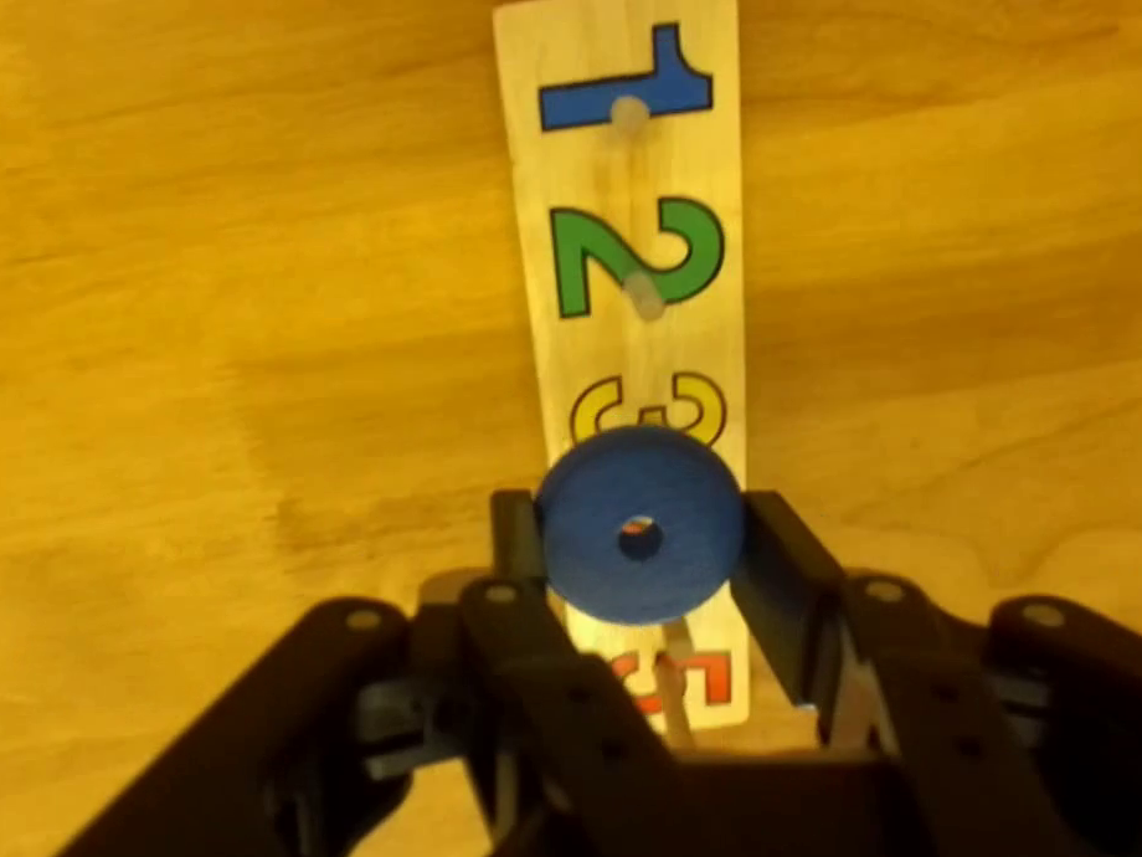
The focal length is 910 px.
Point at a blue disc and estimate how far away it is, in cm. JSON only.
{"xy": [639, 498], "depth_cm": 15.8}
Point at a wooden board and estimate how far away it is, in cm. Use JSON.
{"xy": [628, 165], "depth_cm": 22.0}
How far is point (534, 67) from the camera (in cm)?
21.0
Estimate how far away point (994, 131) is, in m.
0.218
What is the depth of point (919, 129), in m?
0.218
